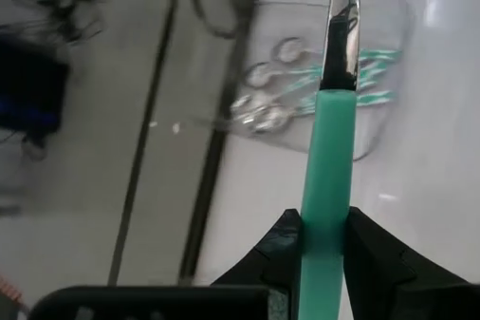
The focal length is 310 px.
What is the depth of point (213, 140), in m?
0.481
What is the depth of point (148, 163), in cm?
145.6
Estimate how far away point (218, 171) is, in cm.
48.7
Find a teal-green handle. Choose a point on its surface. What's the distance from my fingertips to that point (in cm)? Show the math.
Where the fingertips would meet: pixel (315, 227), depth ≈ 11.0 cm
Teal-green handle: pixel (327, 161), depth ≈ 9.1 cm
Forward = object depth - fingertip depth = 9.1 - 11.0 = -1.9 cm
Right of the fingertips ≈ 0.2 cm
Down from the fingertips ≈ -2.2 cm
Total distance = √(forward² + right² + down²) = √((-1.9)² + 0.2² + (-2.2)²) = 2.9 cm
